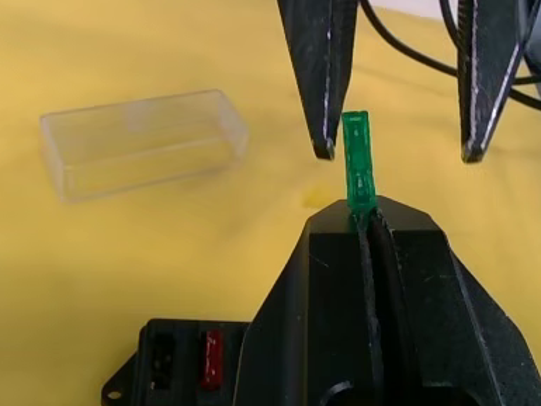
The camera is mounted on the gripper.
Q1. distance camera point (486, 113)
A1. ~8.9 cm.

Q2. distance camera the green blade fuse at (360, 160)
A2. ~8.8 cm.

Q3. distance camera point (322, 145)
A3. ~10.0 cm.

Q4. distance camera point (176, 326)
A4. ~19.4 cm.

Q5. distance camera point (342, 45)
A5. ~10.3 cm.

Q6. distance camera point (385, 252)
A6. ~7.4 cm.

